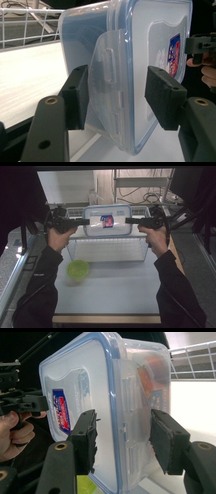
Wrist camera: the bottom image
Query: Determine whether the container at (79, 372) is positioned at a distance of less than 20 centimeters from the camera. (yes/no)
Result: Yes
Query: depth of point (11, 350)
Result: 98.2 centimeters
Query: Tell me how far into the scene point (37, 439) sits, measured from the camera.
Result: 124.0 centimeters
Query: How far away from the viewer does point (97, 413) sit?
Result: 12.1 centimeters
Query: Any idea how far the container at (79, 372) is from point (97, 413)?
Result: 5.1 centimeters
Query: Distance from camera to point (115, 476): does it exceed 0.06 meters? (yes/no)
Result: Yes
